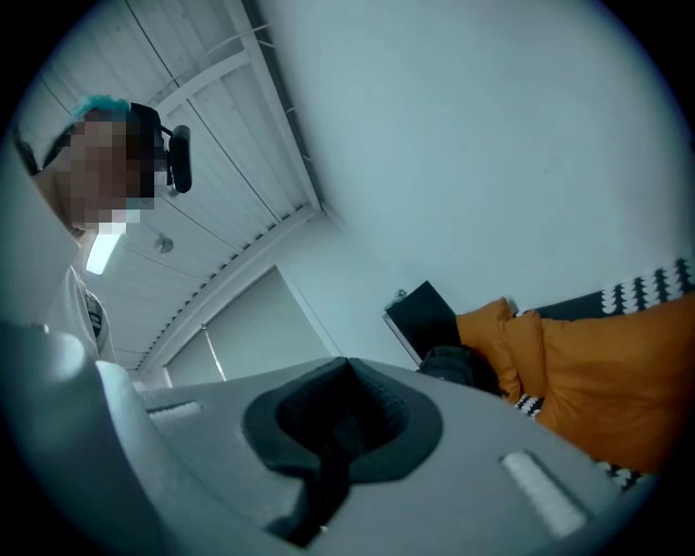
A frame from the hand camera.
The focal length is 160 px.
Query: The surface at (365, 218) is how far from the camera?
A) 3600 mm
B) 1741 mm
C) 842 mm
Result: B) 1741 mm
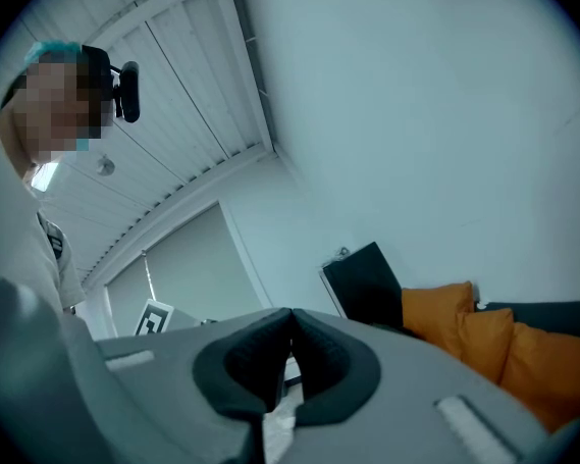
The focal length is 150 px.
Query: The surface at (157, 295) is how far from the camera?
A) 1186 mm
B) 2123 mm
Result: B) 2123 mm
